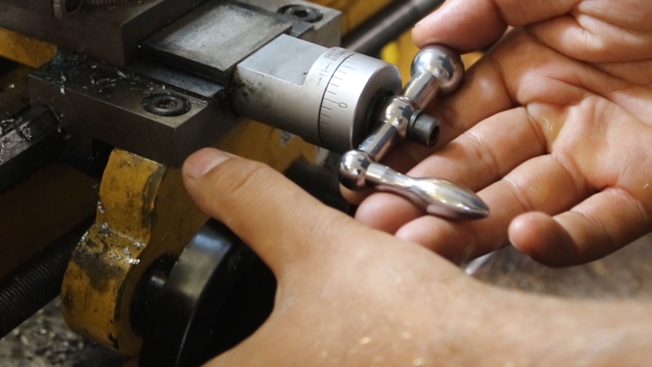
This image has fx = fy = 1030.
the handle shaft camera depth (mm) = 357
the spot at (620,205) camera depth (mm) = 391
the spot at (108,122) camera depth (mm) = 386
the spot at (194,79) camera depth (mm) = 400
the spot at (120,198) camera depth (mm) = 386
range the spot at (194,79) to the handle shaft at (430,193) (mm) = 107
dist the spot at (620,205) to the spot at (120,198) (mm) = 190
